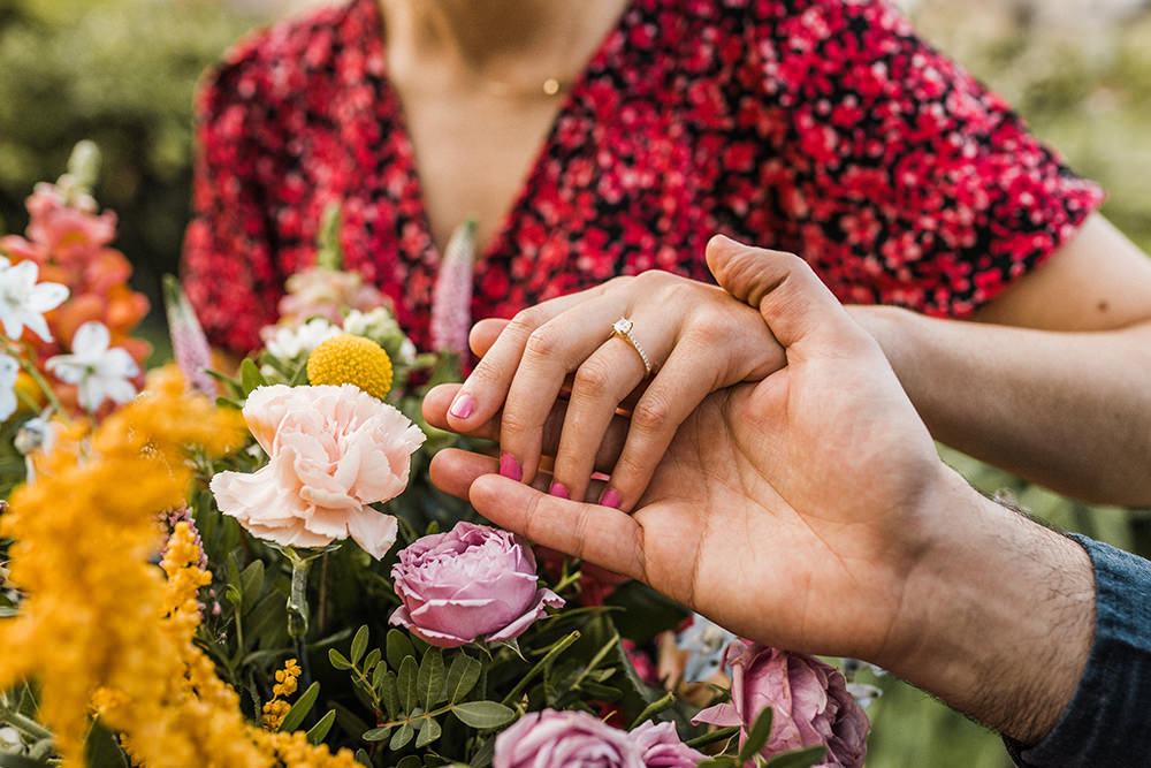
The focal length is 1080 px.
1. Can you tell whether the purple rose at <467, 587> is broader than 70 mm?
no
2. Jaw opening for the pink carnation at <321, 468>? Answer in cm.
6.3 cm
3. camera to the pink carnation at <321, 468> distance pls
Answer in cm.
31.0 cm
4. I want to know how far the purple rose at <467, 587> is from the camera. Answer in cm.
31.0 cm
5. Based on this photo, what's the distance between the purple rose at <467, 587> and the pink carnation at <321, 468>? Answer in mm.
54 mm
